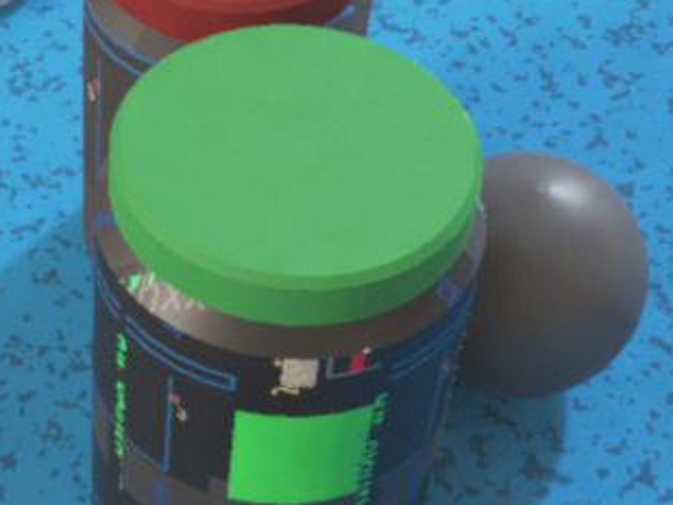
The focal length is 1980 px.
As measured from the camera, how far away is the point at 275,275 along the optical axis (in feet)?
1.32

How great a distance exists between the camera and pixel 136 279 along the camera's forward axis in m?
0.42

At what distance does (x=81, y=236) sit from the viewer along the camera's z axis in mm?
585

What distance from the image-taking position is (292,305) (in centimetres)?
40.6

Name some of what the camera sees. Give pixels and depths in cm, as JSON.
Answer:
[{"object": "jar", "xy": [277, 321], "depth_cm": 40.9}, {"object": "ball", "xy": [552, 277], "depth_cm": 51.2}]

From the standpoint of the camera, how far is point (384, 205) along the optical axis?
16.44 inches

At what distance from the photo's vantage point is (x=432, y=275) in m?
0.42

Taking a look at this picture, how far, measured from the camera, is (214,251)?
1.327 feet

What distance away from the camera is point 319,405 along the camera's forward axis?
1.397ft
